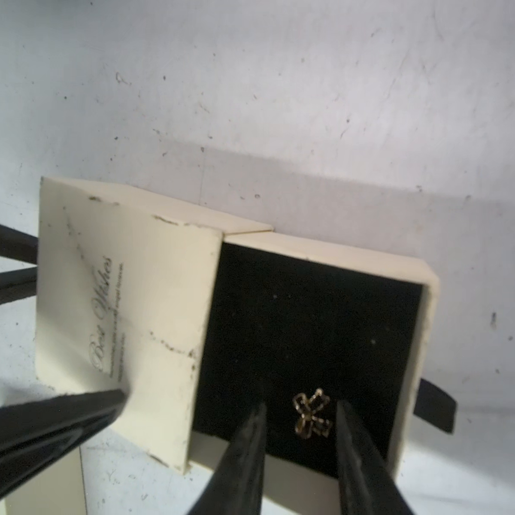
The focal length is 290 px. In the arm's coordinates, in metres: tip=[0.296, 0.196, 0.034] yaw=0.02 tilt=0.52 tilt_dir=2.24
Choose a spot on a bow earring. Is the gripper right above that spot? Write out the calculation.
Bow earring: pixel (311, 412)
Going straight down, the gripper lands at: (303, 415)
Gap right in the image ≈ 0.002 m
Gap up in the image ≈ 0.002 m
Image right, in the arm's axes = (cos(yaw), sin(yaw)) = (cos(0.02), sin(0.02)) = (1.000, 0.020)
Image up, in the arm's axes = (-sin(yaw), cos(yaw)) = (-0.020, 1.000)
Move = gap right × image right + gap up × image up = 0.002 × (1.000, 0.020) + 0.002 × (-0.020, 1.000) = (0.002, 0.002) m
Target = tip + move = (0.296, 0.196) + (0.002, 0.002) = (0.298, 0.198) m
Length of the move = √(0.002² + 0.002²) = 0.003 m
Lined up (within 0.02 m)? 0.003 < 0.02, so yes
